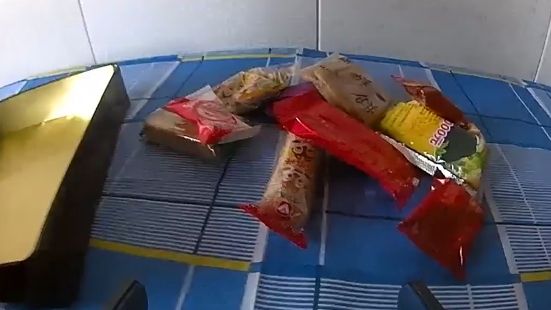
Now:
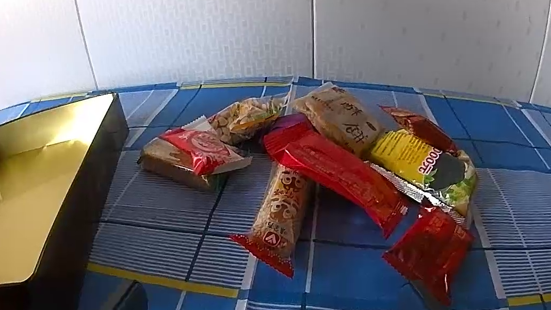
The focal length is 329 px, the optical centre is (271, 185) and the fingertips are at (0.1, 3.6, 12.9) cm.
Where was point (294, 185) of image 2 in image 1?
[305, 154]
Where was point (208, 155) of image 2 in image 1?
[215, 123]
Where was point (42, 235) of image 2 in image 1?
[42, 213]
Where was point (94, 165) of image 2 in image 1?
[95, 139]
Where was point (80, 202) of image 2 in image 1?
[81, 177]
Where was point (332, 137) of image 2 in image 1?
[342, 107]
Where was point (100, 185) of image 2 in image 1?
[102, 158]
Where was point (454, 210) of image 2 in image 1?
[466, 183]
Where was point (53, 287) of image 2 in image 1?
[54, 266]
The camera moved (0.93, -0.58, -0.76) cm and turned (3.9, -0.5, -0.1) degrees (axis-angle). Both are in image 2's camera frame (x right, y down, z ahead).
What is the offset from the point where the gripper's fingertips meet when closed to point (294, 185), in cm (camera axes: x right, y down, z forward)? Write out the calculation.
In image 1: (305, 154)
Lens distortion: small
Without the rotation = (305, 154) rotated by (-3.9, 0.5, 0.1) degrees = (308, 177)
Parallax in x = 308 - 294 = 14 px
Pixels from centre = 308 - 271 = 37 px
Depth = (focal length · move right - pixels from centre · move ahead) / parallax = (329 · 0.93 - 37 · (-0.76)) / 14 = (305.97 - (-28.12)) / 14 = 334.09 / 14 = 23.9 cm
Right of the camera = (x - centre x) · depth / focal length = (294 - 271) · 23.9 / 329 = 1.7 cm
Down from the camera = (y - centre y) · depth / focal length = (185 - 185) · 23.9 / 329 = 0.0 cm
Offset = (right, down, depth) - fingertips = (1.7, 0.0, 23.9) - (0.1, 3.6, 12.9) = (1.6, -3.6, 11.0) cm
Would closing now pinch that exact spot? no
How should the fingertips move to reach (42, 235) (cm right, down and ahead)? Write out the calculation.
In image 1: (42, 213)
Lens distortion: too large to triangulate
Estimated depth ≈ 24.6 cm
Right of the camera ≈ -21.1 cm
Down from the camera ≈ 4.7 cm
Offset = (right, down, depth) - fingertips = (-21.1, 4.7, 24.6) - (0.1, 3.6, 12.9) = (-21.2, 1.1, 11.7) cm
Would closing now pinch that exact spot? no
